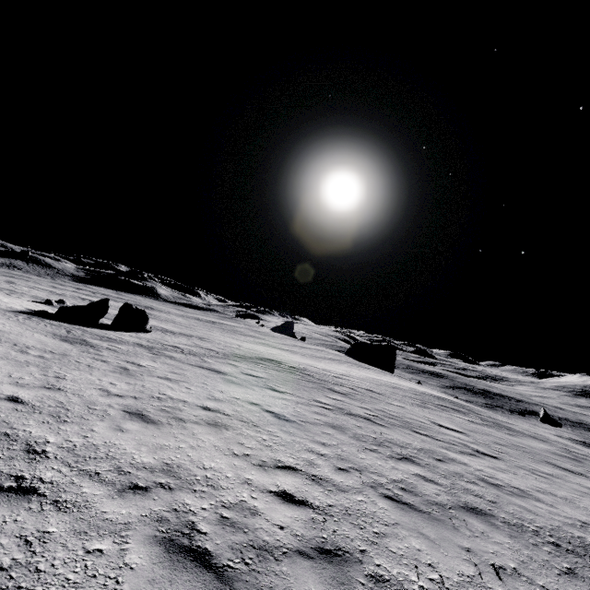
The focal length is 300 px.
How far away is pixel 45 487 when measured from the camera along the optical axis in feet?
12.4

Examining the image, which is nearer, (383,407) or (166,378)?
(166,378)

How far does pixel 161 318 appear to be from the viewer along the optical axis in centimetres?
5038

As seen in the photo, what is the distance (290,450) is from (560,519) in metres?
6.43

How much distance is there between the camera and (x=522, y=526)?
595 centimetres

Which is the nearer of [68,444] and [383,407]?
[68,444]

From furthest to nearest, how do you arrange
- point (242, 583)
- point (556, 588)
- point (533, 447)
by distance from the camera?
1. point (533, 447)
2. point (556, 588)
3. point (242, 583)

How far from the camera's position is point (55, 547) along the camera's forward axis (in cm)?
298

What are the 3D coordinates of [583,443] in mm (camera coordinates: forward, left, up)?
(62875, -61401, -31732)

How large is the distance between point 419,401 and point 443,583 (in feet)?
60.9

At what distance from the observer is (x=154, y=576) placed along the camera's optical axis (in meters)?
2.92

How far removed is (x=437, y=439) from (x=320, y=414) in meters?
4.80

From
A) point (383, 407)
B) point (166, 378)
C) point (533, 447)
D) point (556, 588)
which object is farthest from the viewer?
point (533, 447)

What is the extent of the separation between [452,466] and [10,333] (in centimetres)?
1591

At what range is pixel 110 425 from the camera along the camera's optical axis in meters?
5.84

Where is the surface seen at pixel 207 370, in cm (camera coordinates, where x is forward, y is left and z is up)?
(1377, 407, -351)

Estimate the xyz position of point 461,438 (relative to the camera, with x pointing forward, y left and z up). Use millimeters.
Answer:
(12602, -7108, -6124)

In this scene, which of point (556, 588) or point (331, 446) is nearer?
point (556, 588)

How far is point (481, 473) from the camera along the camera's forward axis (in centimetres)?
859

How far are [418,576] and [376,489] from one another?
208 cm

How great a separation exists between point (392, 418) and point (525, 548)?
25.1 feet

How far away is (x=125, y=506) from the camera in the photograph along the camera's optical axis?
12.4ft

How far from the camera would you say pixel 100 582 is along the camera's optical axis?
2738 mm
